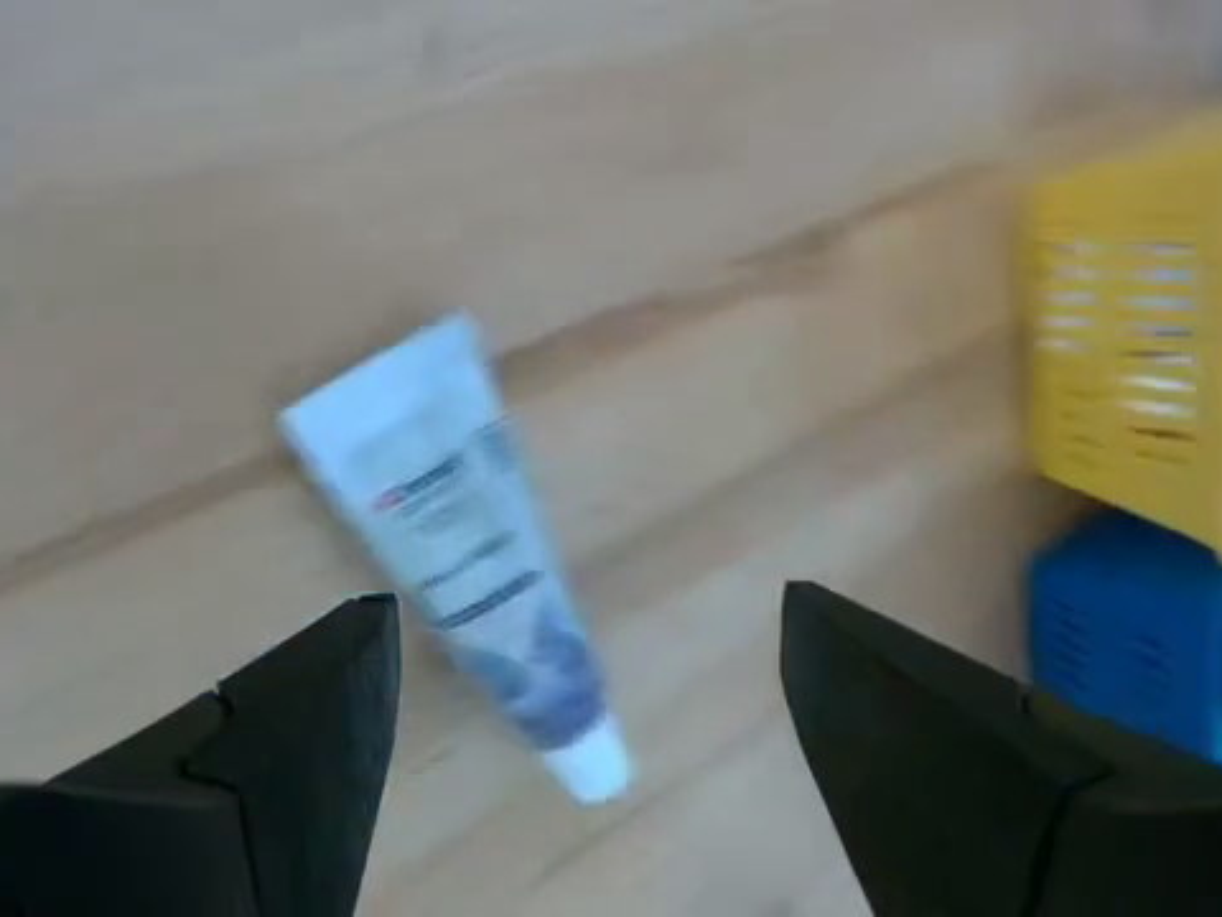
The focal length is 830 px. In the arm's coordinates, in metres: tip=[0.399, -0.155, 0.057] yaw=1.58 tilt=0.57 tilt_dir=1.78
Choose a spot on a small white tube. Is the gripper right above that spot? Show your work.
Small white tube: at (449, 541)
Where the gripper would land: (432, 523)
Offset right in the picture: about 0.003 m
Offset up in the picture: about -0.004 m
Picture right, in the arm's axes = (cos(yaw), sin(yaw)) = (cos(1.58), sin(1.58)) = (-0.009, 1.000)
Picture up, in the arm's axes = (-sin(yaw), cos(yaw)) = (-1.000, -0.009)
Move = offset right * picture right + offset up * picture up = 0.003 * (-0.009, 1.000) + (-0.004) * (-1.000, -0.009) = (0.004, 0.003) m
Goal = tip + move = (0.399, -0.155) + (0.004, 0.003) = (0.403, -0.152) m
Length of the move = sqrt(0.004^2 + 0.003^2) = 0.005 m
Lined up (within 0.02 m)? 0.005 < 0.02, so yes
